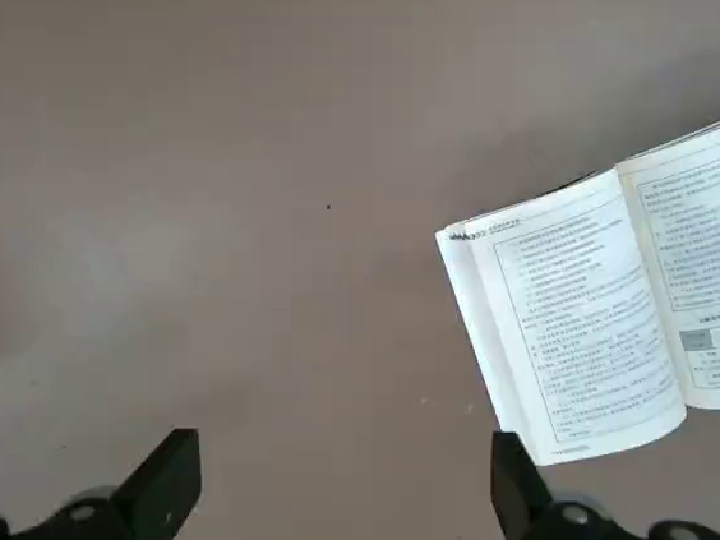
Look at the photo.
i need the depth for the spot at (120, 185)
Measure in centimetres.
41.7cm

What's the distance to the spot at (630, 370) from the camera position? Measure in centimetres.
41.4cm

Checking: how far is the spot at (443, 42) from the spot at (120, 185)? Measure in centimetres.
29.2cm

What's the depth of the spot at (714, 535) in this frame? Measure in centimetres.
8.7cm

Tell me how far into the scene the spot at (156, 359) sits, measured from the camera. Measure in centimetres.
43.9cm

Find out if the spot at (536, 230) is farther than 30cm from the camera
yes

